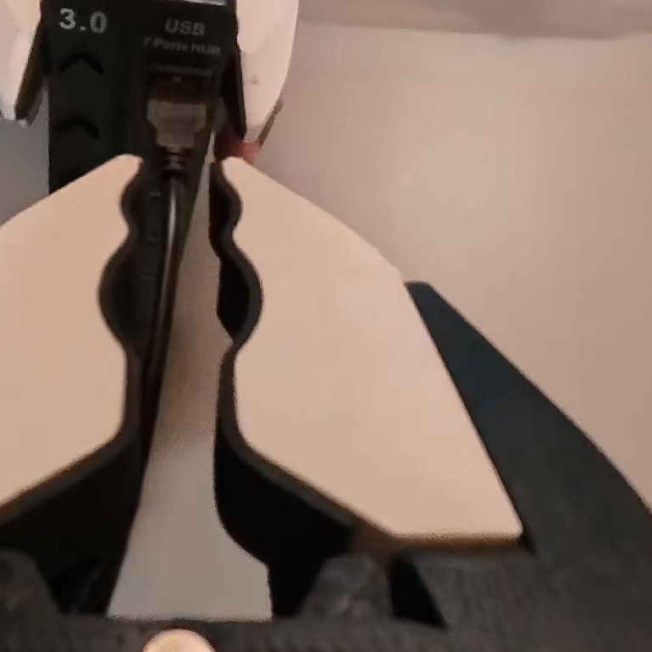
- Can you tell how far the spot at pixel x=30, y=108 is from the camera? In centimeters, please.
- Estimated at 15.1 centimeters.
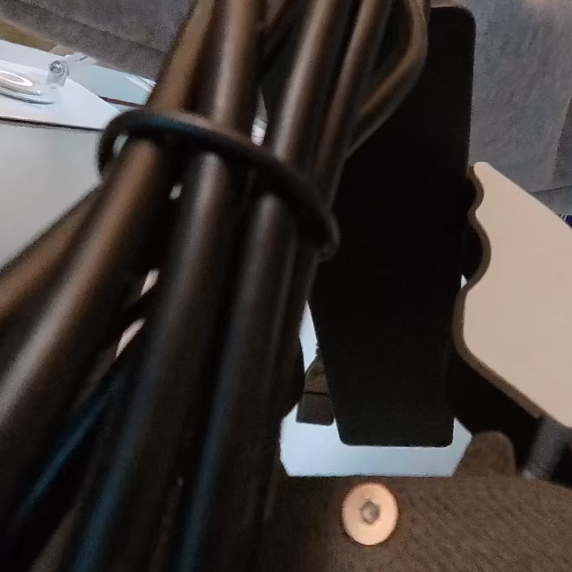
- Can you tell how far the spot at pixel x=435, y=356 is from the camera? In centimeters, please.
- Estimated at 14.1 centimeters.
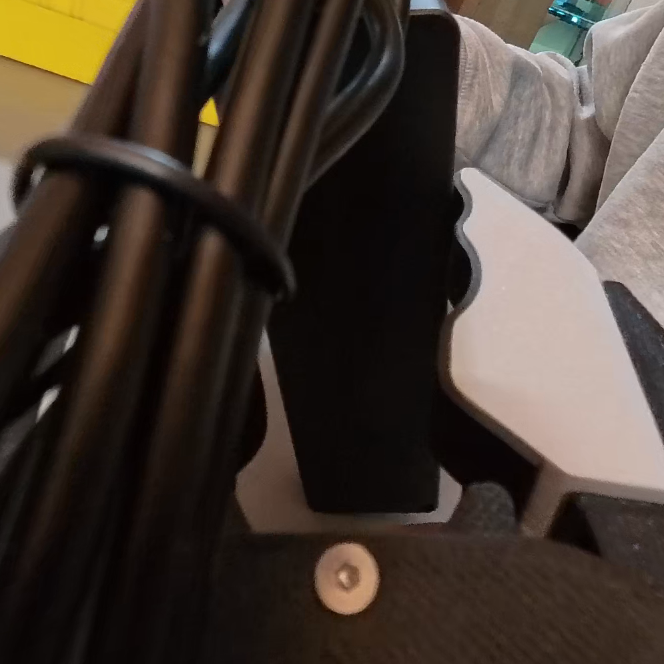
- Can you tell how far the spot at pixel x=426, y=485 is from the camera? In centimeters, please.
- Estimated at 18.1 centimeters.
